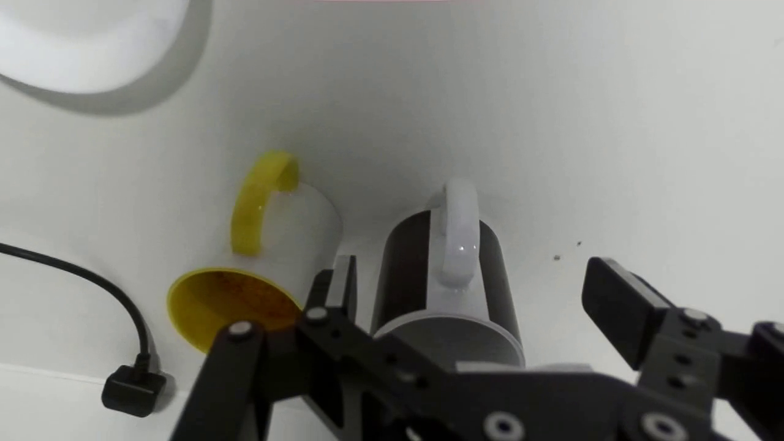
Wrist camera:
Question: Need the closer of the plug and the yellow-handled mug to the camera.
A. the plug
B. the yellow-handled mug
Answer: B

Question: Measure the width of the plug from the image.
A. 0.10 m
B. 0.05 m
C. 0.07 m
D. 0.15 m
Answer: B

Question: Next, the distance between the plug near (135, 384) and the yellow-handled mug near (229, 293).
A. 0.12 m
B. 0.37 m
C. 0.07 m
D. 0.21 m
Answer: D

